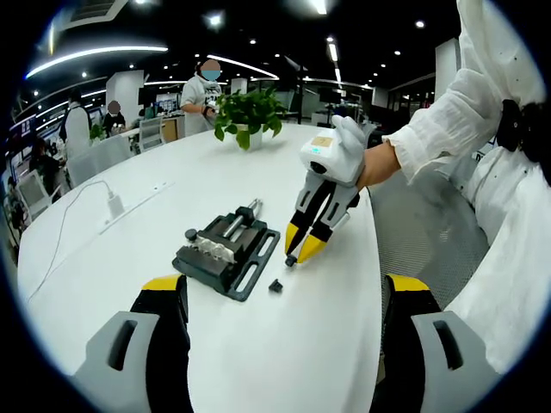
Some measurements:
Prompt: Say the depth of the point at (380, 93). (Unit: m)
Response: 4.521 metres

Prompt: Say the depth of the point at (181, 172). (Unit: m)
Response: 0.574 metres

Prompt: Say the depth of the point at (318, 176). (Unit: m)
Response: 0.265 metres

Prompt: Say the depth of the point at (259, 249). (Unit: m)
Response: 0.291 metres

